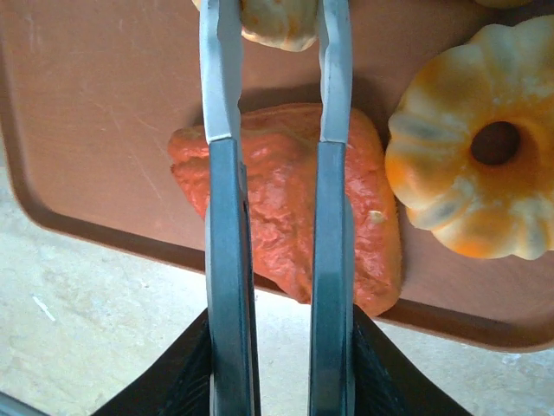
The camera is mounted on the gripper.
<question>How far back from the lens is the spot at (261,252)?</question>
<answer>Roughly 0.159 m.</answer>
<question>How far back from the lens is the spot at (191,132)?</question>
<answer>Roughly 0.181 m.</answer>
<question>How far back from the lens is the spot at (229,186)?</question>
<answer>Roughly 0.081 m.</answer>
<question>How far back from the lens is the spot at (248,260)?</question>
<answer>Roughly 0.083 m.</answer>
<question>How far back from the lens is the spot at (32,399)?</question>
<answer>Roughly 0.388 m.</answer>
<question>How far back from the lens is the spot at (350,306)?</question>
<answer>Roughly 0.081 m.</answer>
